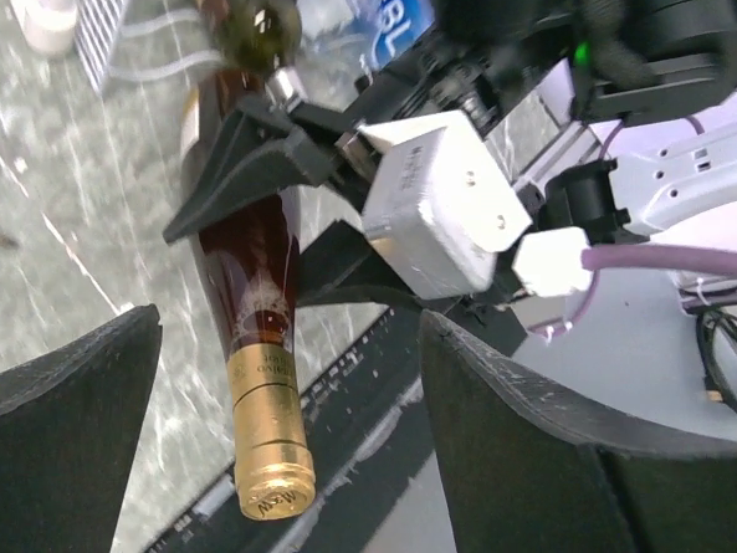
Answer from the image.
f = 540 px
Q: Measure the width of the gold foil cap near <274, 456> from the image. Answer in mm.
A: 26 mm
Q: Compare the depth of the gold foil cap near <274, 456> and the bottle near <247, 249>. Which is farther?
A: the bottle
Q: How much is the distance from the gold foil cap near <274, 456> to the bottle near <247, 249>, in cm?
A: 10.5 cm
